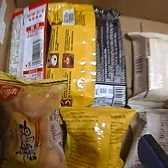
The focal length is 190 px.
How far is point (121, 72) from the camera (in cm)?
23.0
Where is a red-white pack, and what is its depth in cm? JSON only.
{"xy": [30, 40], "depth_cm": 22.6}
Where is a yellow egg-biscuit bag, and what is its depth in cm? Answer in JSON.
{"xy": [33, 129], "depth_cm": 16.9}
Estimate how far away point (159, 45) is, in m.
0.23
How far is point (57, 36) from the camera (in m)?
0.23
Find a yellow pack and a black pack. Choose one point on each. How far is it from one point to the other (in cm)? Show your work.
Yellow pack: at (73, 53), depth ≈ 22.2 cm
Black pack: at (109, 59), depth ≈ 23.2 cm
Gap in the image plane ≈ 4.6 cm
Depth gap = 23.2 − 22.2 = 1.0 cm
Total distance = √(gap in the image plane² + depth gap²) = √(4.6² + 1.0²) = 4.7 cm
